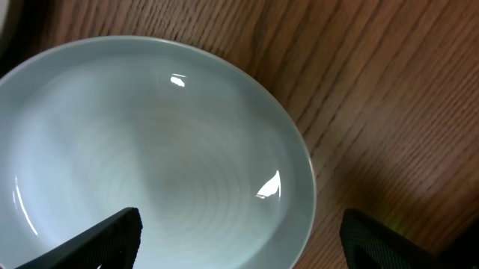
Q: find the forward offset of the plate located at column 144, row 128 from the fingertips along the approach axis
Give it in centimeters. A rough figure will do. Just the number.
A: 6
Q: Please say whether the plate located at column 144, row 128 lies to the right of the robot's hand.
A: No.
